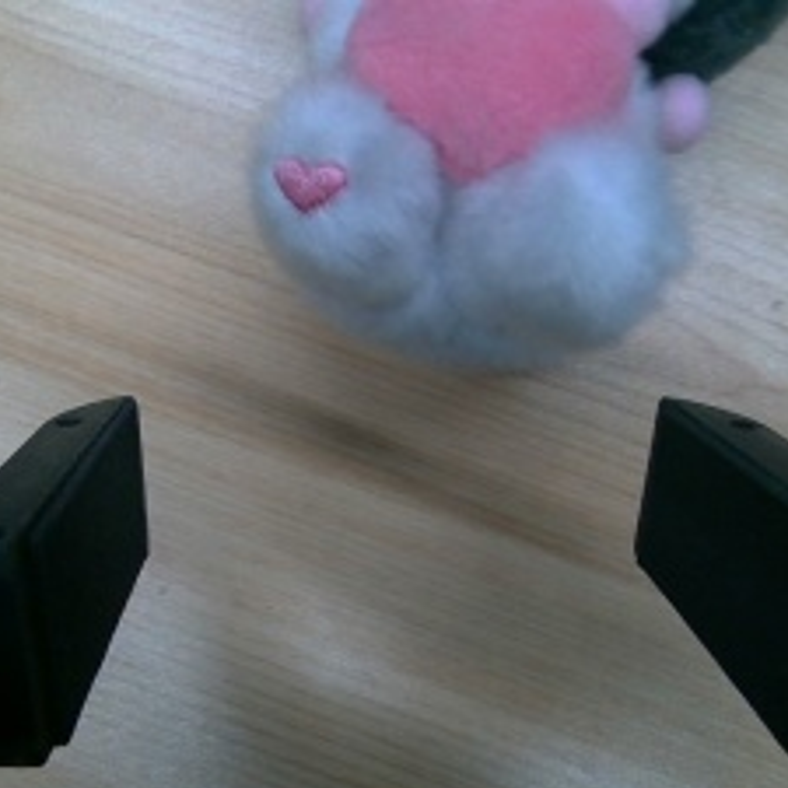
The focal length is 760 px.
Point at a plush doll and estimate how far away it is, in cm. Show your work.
Pixel: (471, 211)
Opposite edges: (257, 183), (667, 183)
Apparent size = 667 - 257 = 410 px
Real size ~ 4.7 cm
Depth = focal length * real size / apparent size = 760 * 4.7 / 410 = 8.7 cm
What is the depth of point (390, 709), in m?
0.126
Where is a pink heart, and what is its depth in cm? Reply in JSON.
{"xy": [309, 183], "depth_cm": 8.4}
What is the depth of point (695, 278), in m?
0.129
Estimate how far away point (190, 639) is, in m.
0.128
